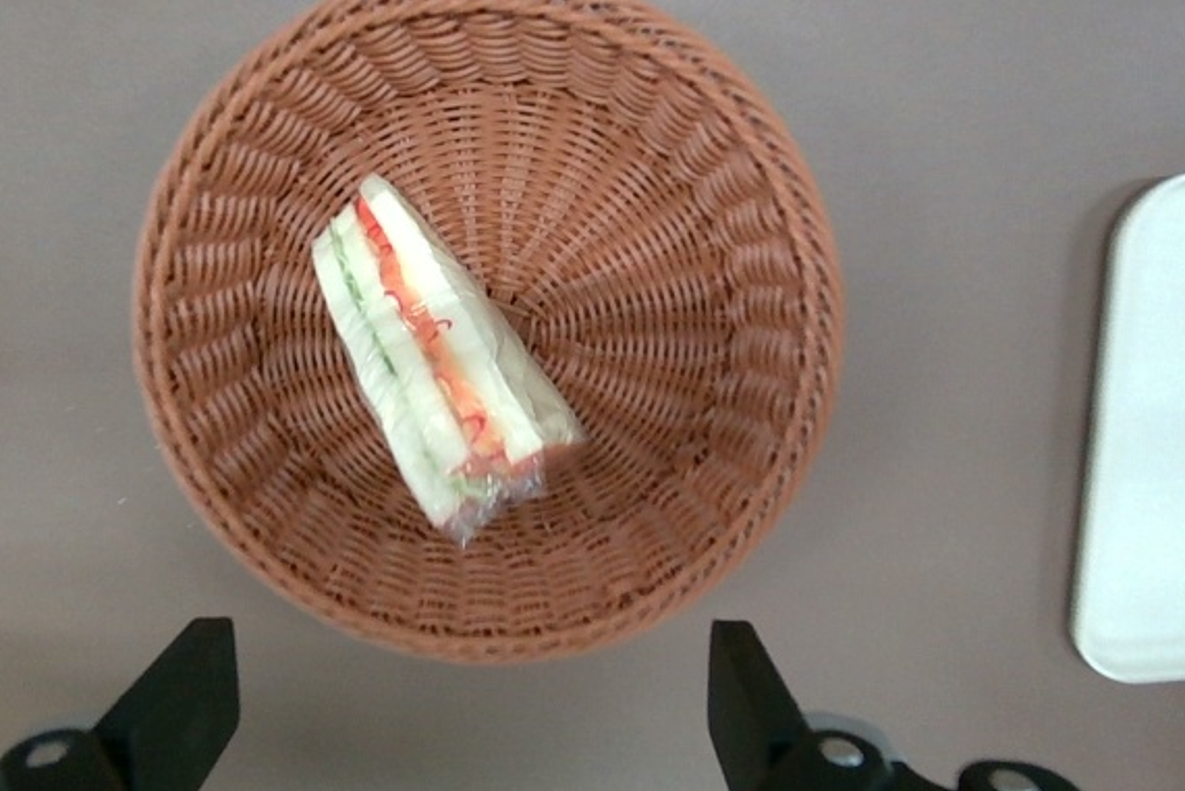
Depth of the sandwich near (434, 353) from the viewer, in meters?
0.289 m
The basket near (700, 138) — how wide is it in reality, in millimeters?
289 mm
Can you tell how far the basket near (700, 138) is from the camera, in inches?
12.9 in
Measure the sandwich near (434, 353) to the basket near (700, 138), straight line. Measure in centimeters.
14.1 cm
